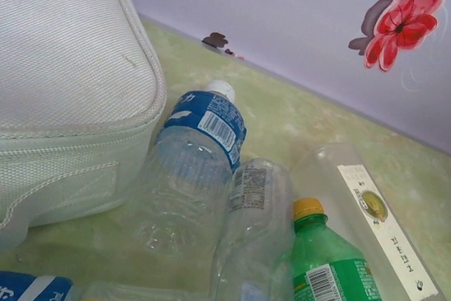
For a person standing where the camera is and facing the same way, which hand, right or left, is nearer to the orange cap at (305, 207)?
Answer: right
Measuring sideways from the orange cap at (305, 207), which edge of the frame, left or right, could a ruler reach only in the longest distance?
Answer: left
